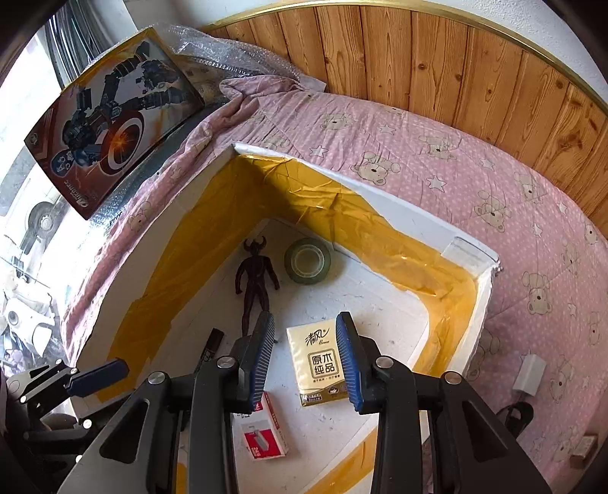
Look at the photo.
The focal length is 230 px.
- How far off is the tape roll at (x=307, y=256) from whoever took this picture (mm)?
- Roughly 252 millimeters.
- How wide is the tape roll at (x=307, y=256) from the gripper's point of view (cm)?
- Just about 4.9 centimeters.
